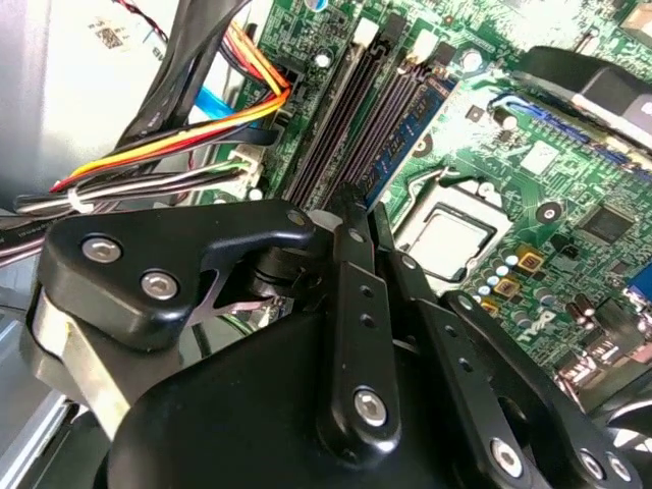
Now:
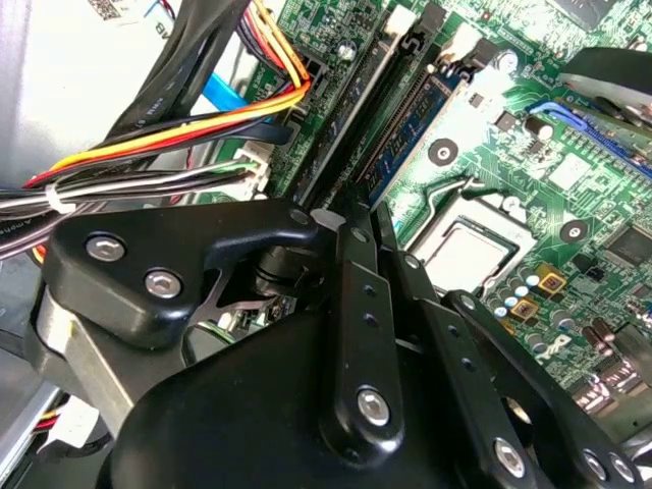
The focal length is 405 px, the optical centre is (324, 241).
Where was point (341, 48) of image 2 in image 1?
[317, 57]
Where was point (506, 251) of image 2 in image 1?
[485, 233]
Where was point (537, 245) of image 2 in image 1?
[514, 226]
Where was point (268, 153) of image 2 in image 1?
[260, 152]
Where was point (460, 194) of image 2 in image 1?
[438, 182]
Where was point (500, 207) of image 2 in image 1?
[476, 193]
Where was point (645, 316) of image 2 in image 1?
[625, 291]
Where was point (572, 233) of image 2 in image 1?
[547, 215]
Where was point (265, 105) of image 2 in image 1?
[250, 112]
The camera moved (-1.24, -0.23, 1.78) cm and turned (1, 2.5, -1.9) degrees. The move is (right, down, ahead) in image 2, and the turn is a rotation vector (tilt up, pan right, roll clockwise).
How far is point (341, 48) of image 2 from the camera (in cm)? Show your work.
Match in image 1: (317, 57)
Lens distortion: small
Without the rotation = (317, 57) rotated by (-1, -2.5, 1.9) degrees = (305, 65)
Shift in x = 305 − 341 = -36 px
Pixels from centre = 305 − 324 = -19 px
Depth = (focal length × move right − pixels from centre × move ahead) ÷ shift = (405 × (-1.24) − (-19) × 1.78) ÷ (-36) = (-502.2 − (-33.82)) ÷ (-36) = -468.38 ÷ (-36) = 13.0 cm
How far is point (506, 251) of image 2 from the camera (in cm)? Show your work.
Match in image 1: (485, 233)
Lens distortion: small
Without the rotation = (485, 233) rotated by (-1, -2.5, 1.9) degrees = (465, 245)
Shift in x = 465 − 506 = -41 px
Pixels from centre = 465 − 324 = 141 px
Depth = (focal length × move right − pixels from centre × move ahead) ÷ shift = (405 × (-1.24) − 141 × 1.78) ÷ (-41) = (-502.2 − 250.98) ÷ (-41) = -753.18 ÷ (-41) = 18.4 cm
